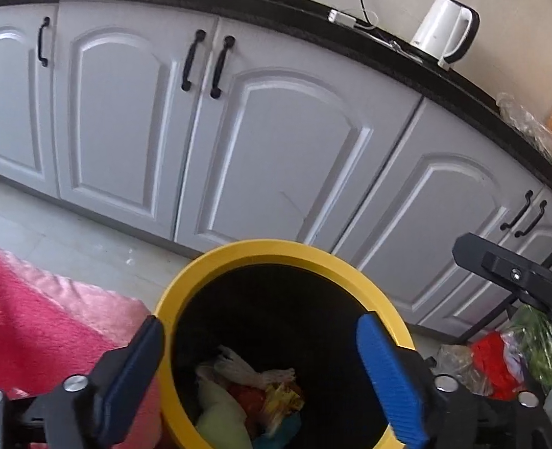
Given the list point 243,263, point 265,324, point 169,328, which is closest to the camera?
point 169,328

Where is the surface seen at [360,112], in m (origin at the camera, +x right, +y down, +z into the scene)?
(0.159, -0.210, 0.550)

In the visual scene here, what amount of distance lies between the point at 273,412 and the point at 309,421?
0.070 m

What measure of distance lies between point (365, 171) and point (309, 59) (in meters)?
0.251

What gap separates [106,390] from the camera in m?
0.064

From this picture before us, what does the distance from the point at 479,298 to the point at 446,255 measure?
0.243 meters

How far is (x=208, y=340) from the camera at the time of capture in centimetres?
40.9

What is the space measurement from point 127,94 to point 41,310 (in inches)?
22.29

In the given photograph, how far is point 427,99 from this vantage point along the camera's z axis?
505 millimetres

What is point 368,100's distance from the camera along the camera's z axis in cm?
53.4

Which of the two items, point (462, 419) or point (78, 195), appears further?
point (78, 195)

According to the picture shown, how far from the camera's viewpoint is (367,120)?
1.833ft

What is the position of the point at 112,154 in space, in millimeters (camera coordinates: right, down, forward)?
(-399, -177, 687)

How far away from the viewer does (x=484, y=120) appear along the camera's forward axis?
0.485 meters

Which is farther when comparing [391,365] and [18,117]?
[18,117]

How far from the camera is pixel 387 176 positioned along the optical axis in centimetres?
62.2

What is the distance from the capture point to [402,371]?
80 mm

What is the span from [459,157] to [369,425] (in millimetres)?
534

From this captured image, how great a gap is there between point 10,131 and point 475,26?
4.501 ft

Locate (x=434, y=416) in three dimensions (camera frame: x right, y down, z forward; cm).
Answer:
(4.2, 4.8, 6.2)

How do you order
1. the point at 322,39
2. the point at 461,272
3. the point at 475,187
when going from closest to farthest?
the point at 322,39 → the point at 475,187 → the point at 461,272

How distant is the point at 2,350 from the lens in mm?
124

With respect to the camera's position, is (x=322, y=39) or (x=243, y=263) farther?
(x=322, y=39)
